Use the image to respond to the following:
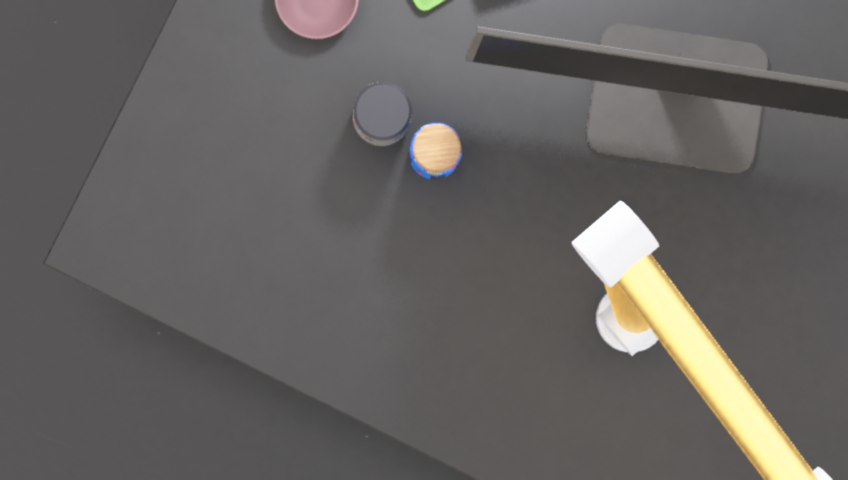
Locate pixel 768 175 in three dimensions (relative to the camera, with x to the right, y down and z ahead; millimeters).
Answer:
(445, -83, 4277)

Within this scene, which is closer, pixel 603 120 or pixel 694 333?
pixel 694 333

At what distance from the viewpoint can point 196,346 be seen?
4908 mm

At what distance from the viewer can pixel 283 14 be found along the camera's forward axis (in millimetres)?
4245

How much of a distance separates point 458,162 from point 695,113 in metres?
0.332

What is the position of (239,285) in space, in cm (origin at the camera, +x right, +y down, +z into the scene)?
(-23.7, 5.8, 425.4)

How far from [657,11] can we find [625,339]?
44.8 cm

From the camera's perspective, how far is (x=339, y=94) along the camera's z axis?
4267 mm

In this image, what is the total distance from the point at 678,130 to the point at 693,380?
576mm

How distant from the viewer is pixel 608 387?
13.979ft

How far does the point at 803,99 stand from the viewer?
4005mm

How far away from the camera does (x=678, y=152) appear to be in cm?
426.5

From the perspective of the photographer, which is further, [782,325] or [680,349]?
[782,325]

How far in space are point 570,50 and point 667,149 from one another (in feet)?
1.482

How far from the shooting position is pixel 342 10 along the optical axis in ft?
13.984

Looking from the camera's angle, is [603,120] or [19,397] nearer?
[603,120]

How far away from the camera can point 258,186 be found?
13.977ft
